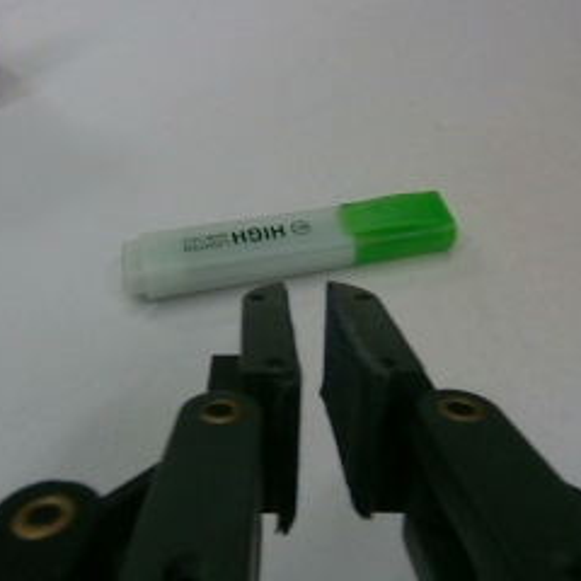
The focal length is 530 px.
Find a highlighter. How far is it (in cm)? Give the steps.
Position in the image: (291, 243)
Opposite edges: (124, 271), (451, 216)
Size in the image = sqrt((451 - 124)^2 + (271 - 216)^2) = 332 px
Physical size: about 12.7 cm
Depth = focal length * physical size / size in the image = 530 * 12.7 / 332 = 20.3 cm
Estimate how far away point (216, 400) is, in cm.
7.5
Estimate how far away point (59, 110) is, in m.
0.28
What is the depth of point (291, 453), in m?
0.08
